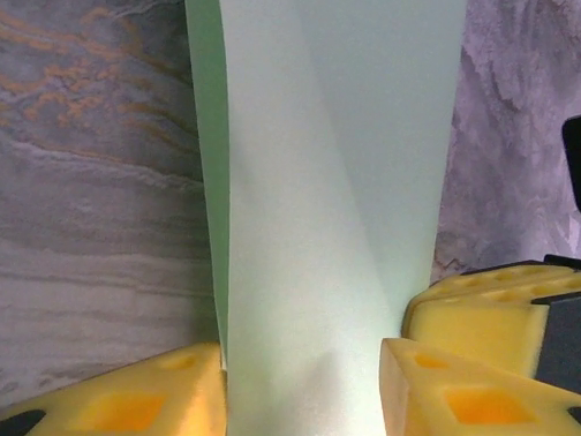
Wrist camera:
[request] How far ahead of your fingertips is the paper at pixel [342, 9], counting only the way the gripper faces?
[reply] 5 cm from the fingertips.
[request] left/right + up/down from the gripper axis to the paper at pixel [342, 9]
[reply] Shift 1 cm right and 6 cm up.
